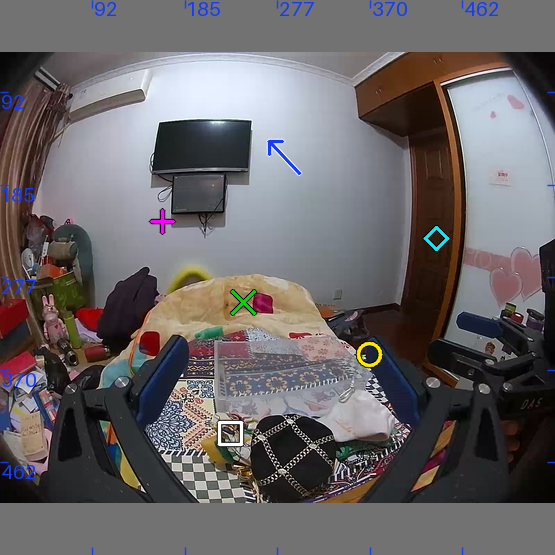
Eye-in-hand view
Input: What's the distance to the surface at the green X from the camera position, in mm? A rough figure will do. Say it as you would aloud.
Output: Eight hundred thirty-three millimetres.
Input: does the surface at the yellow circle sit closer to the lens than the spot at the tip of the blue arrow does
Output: Yes.
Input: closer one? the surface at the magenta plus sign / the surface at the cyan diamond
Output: The surface at the magenta plus sign.
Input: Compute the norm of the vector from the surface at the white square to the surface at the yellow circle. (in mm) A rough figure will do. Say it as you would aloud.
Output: Two hundred two millimetres.
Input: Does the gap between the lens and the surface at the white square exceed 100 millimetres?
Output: Yes.
